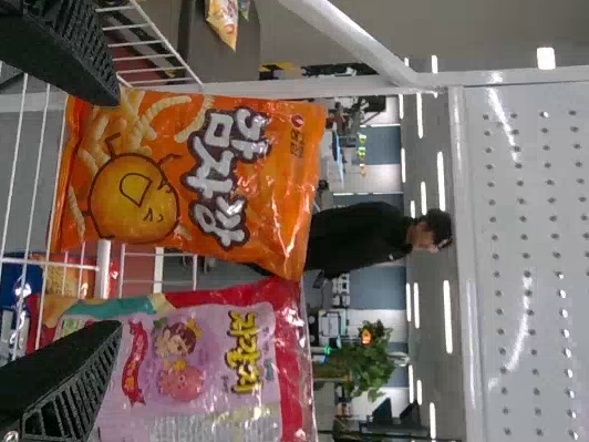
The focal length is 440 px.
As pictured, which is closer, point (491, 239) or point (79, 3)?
point (79, 3)

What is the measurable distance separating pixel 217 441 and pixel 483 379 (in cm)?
22.1

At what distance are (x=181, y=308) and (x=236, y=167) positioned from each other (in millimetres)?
126

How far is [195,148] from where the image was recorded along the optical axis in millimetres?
368

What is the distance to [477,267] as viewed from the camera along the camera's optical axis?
0.376 meters

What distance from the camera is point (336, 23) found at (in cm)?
31.7

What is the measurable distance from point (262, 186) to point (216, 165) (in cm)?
4.3

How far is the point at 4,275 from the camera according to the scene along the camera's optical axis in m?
0.377

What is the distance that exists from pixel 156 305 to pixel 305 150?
18.4 centimetres

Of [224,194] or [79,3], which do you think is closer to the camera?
[79,3]

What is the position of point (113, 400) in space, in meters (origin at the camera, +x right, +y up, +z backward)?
(-0.134, -0.133, -0.323)

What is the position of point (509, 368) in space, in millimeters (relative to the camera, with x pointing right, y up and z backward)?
(178, -122, -361)

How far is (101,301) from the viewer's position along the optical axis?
1.176 ft

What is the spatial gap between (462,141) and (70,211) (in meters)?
0.348

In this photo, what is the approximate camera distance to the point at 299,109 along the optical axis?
40.2 centimetres

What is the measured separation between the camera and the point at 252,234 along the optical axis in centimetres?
37.4

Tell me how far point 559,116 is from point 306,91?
23.0 centimetres

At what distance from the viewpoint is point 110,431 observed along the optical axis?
0.321m

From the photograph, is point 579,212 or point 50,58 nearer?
point 50,58

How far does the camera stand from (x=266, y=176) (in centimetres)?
37.5

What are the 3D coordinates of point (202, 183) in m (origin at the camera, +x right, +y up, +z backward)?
(-0.077, 0.032, -0.364)
